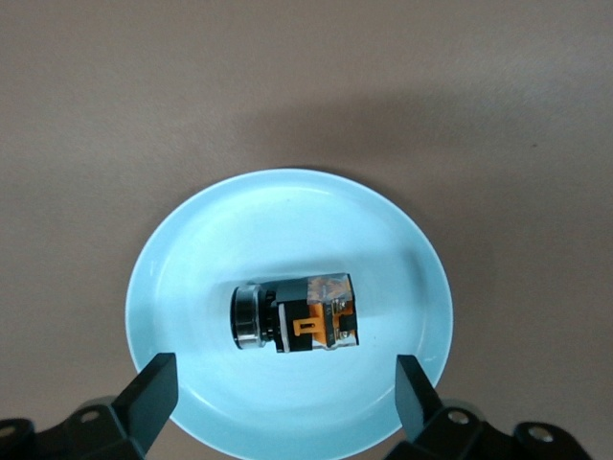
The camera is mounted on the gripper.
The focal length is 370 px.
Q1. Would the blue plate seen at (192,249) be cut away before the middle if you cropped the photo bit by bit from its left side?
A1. Yes.

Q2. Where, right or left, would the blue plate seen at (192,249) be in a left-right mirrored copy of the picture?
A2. Right.

